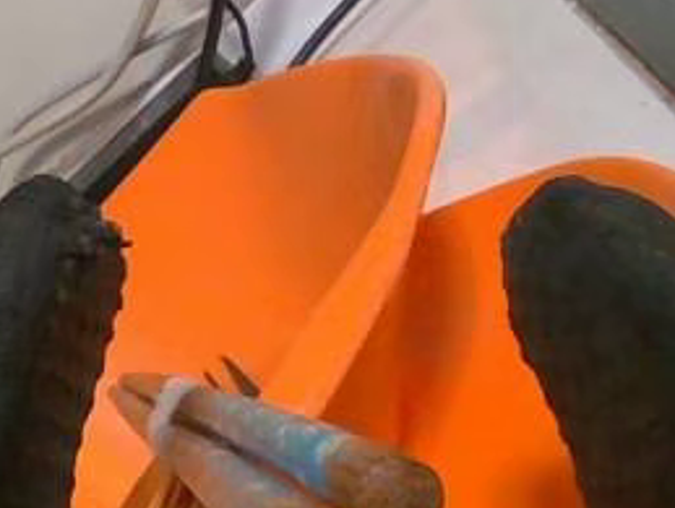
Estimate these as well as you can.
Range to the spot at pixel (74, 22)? 53.8 cm
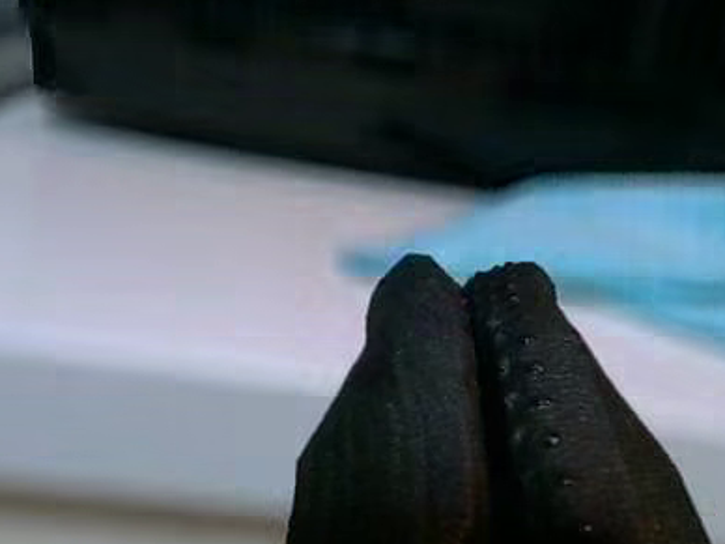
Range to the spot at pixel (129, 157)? 28.0 cm
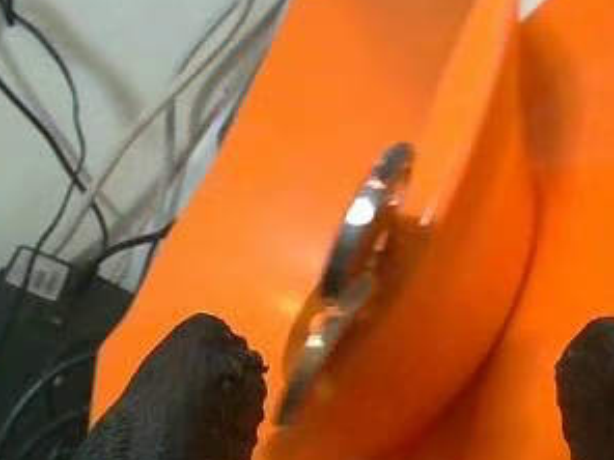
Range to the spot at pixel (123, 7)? 54.4 cm
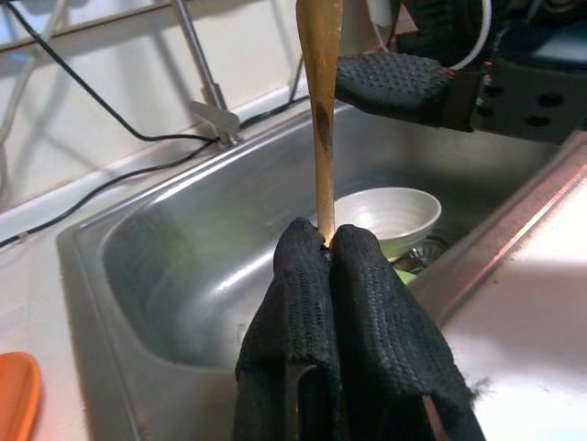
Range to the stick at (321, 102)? 10.9 cm
